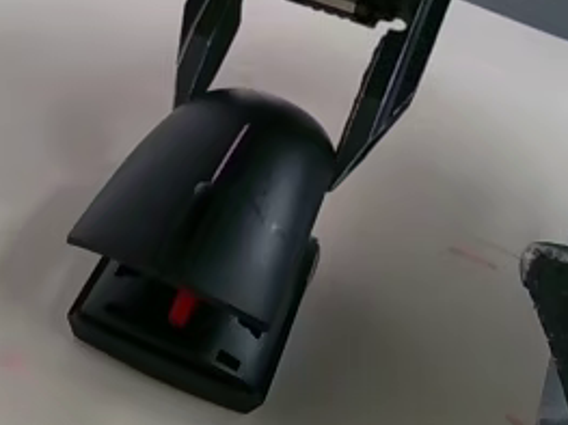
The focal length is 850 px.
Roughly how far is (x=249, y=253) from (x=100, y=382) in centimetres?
5.2

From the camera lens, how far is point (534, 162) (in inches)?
18.95

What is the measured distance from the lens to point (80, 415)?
0.21 m

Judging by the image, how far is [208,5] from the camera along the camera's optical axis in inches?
11.61

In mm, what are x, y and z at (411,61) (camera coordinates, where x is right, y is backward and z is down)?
(39, -277, -48)

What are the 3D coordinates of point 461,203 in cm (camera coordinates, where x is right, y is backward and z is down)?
(7.8, -39.8, -0.4)

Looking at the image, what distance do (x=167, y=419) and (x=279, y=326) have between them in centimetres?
4.8

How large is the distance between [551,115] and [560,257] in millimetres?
522

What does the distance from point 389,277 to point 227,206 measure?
10.6cm

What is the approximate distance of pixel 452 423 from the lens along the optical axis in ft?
0.85

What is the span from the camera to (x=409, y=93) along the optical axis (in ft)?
0.92

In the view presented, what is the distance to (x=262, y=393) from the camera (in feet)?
0.75

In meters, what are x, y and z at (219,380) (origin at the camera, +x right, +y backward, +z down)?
(-0.017, -0.223, 0.044)

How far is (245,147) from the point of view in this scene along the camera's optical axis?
0.808 feet

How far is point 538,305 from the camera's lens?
109 mm

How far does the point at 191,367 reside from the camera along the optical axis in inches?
8.82

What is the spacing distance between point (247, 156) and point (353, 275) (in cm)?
8.4
